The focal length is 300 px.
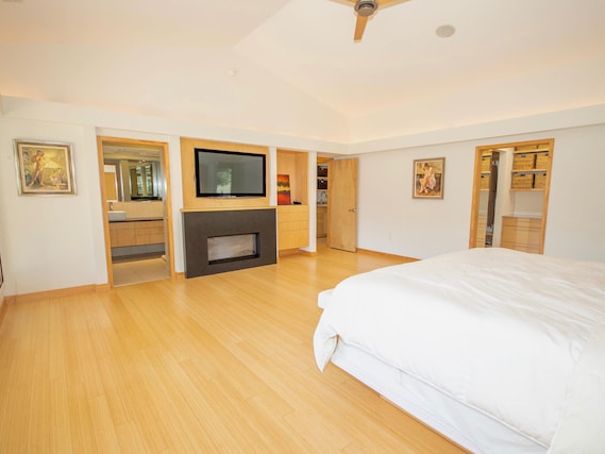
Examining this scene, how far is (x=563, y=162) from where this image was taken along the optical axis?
12.2 ft

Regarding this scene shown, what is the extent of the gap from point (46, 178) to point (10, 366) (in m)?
2.20

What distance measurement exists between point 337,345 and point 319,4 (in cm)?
358

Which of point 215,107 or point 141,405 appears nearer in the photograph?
point 141,405

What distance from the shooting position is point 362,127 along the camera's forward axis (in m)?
6.24

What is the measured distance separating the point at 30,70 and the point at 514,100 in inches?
236

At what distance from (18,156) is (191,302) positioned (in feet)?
8.04

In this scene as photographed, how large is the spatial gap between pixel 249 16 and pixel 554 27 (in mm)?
3307

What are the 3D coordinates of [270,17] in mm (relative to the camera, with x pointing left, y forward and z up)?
(381, 3704, 2567)

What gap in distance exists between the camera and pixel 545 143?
385 cm

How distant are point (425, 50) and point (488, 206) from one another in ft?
11.0

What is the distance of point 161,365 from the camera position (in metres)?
2.27

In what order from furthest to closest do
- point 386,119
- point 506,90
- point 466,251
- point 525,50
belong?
point 386,119 > point 506,90 > point 525,50 > point 466,251

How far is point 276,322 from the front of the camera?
2.95 m

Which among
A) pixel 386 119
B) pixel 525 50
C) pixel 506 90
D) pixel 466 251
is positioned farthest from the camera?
pixel 386 119

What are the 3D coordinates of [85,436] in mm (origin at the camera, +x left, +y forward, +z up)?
(1127, 1626, -1094)

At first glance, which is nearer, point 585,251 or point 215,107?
point 585,251

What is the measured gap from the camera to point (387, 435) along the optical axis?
1569mm

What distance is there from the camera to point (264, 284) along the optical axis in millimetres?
4207

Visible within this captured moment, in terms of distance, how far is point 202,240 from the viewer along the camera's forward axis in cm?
462

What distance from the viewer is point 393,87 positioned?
4845 mm

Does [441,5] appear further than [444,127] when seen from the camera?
No

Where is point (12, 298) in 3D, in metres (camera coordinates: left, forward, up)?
(3.24, 3.53, -0.80)
